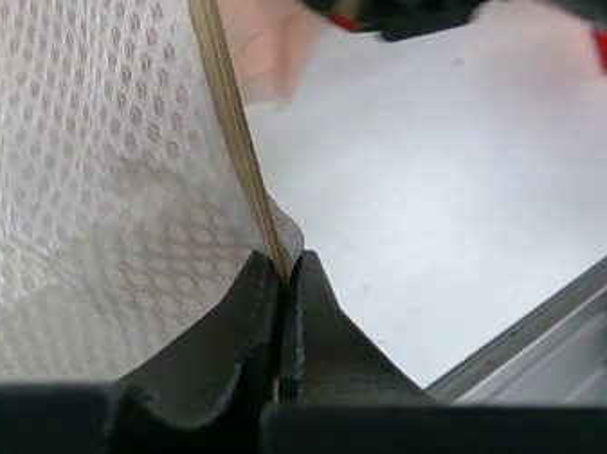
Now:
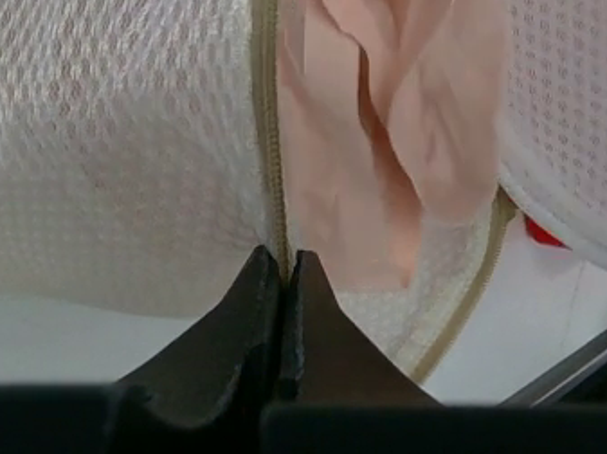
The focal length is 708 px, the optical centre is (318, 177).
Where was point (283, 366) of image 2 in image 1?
on the gripper
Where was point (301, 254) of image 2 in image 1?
on the gripper
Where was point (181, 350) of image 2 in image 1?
on the gripper
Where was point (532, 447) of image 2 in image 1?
on the gripper
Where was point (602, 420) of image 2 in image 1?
on the gripper
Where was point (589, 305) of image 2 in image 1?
out of view
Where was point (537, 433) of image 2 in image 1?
on the gripper
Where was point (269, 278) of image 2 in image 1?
on the gripper
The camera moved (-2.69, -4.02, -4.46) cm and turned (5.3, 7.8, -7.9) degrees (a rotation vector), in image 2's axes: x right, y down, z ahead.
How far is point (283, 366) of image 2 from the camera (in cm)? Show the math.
Same point in image 1: it moves with the camera, so can't triangulate
Depth by eye ~ 8.9 cm
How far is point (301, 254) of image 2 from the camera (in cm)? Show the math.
Same point in image 1: it moves with the camera, so can't triangulate
Depth by eye ~ 13.8 cm
